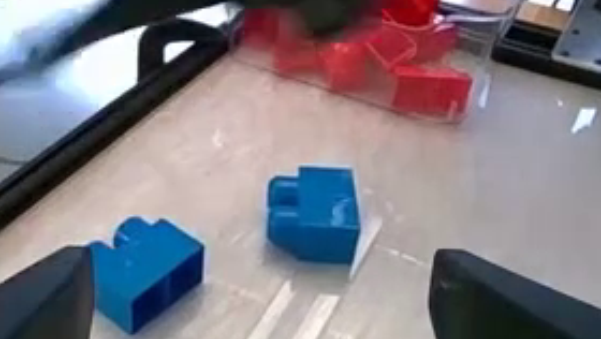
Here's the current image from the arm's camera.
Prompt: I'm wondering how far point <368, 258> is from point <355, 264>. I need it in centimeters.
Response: 1.1 cm.

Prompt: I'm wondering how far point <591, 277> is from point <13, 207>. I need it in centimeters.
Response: 39.4 cm.

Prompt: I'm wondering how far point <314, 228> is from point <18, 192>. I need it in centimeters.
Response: 20.9 cm.

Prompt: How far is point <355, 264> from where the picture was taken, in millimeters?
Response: 478 mm.

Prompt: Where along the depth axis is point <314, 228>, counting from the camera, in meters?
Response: 0.460 m.

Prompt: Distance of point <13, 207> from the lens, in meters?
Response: 0.467 m.

